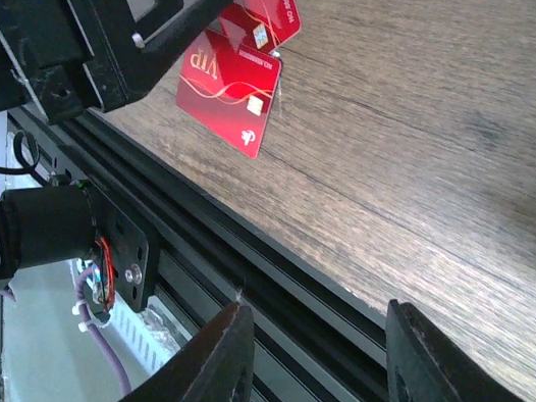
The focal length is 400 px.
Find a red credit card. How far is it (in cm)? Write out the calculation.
Position in the image: (227, 79)
Edges: (210, 129), (246, 46)
Size in the image = sqrt((246 - 210)^2 + (129 - 46)^2) = 90 px
True size ≈ 5.4 cm
Distance = focal length * true size / size in the image = 400 * 5.4 / 90 = 24.0 cm
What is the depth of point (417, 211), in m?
0.157
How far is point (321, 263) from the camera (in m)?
0.192
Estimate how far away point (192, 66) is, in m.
0.247
